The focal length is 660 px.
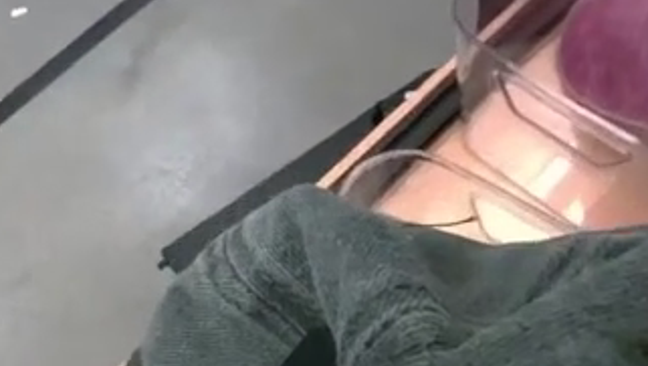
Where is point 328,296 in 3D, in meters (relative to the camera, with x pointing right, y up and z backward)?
(0.000, -0.018, -0.102)

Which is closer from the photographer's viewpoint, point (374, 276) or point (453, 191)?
point (374, 276)

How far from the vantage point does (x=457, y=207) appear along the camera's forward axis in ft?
1.36

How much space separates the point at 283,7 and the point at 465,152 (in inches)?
55.95

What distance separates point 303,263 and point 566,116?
37.0 centimetres

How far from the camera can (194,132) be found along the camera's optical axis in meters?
1.57

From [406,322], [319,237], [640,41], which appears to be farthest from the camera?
[640,41]

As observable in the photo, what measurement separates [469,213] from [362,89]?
1194 millimetres

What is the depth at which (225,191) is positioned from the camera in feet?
4.80

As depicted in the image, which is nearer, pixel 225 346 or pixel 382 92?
pixel 225 346

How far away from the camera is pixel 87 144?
1584 millimetres

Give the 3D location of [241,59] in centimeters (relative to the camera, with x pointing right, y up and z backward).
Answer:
(-21.4, 31.0, -168.3)

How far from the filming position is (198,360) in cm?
11.6

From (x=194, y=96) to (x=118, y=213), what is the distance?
0.36m

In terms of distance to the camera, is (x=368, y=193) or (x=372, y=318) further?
(x=368, y=193)

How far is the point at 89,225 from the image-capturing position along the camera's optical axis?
1450 mm

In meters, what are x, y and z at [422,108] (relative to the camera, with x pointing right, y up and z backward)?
(0.063, 0.048, -0.439)

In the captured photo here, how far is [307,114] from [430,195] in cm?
115.7

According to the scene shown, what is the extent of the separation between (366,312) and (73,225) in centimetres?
148.3

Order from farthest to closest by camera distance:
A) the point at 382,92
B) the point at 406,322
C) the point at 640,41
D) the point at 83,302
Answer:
the point at 382,92 > the point at 83,302 > the point at 640,41 > the point at 406,322

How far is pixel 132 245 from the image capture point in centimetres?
140.7

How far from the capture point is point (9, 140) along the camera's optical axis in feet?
5.31

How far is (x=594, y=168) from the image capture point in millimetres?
420
